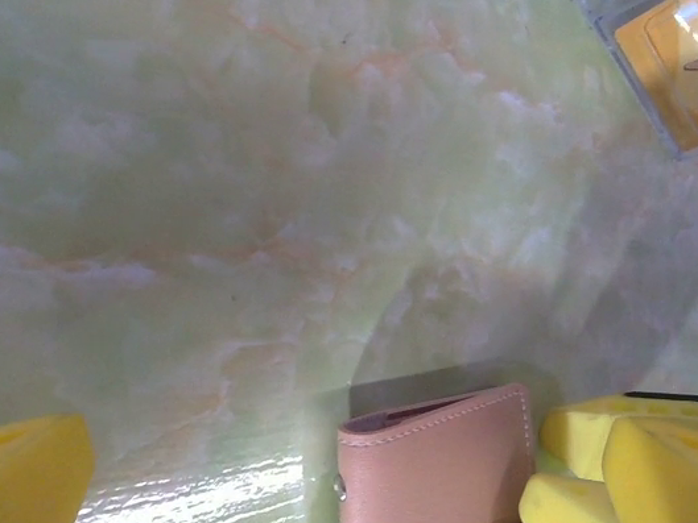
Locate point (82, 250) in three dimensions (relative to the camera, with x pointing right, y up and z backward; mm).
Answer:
(-57, 2, -109)

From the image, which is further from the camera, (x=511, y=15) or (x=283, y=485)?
(x=511, y=15)

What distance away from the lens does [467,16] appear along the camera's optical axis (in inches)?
7.07

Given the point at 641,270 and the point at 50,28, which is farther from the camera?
the point at 641,270

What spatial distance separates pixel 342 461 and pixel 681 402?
140 millimetres

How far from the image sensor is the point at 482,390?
0.183 metres

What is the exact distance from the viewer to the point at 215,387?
12.7cm

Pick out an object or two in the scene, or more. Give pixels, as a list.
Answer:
- clear tray [619, 5]

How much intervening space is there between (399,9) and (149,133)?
9.1 cm

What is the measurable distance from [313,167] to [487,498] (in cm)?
11.3

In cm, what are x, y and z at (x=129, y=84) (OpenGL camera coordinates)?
(-4.9, 4.0, -11.4)

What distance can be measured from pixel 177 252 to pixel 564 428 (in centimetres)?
16.0

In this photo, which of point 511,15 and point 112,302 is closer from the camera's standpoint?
point 112,302

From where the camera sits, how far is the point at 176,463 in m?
0.121

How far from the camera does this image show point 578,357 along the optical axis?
221mm

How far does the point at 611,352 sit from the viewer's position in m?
0.237

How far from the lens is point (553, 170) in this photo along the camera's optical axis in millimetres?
210

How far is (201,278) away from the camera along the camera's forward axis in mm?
124
